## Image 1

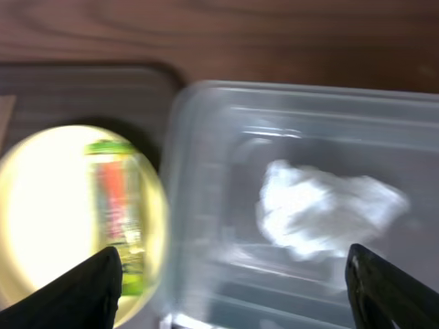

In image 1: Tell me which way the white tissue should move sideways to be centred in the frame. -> left
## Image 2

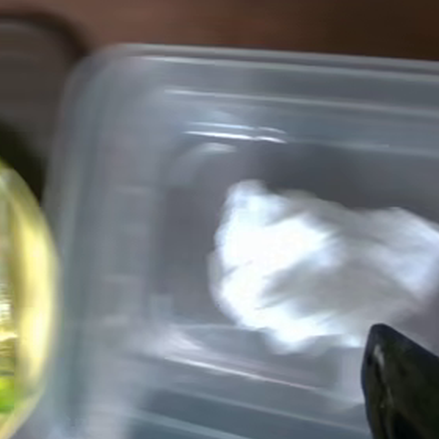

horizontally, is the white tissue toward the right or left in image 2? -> right
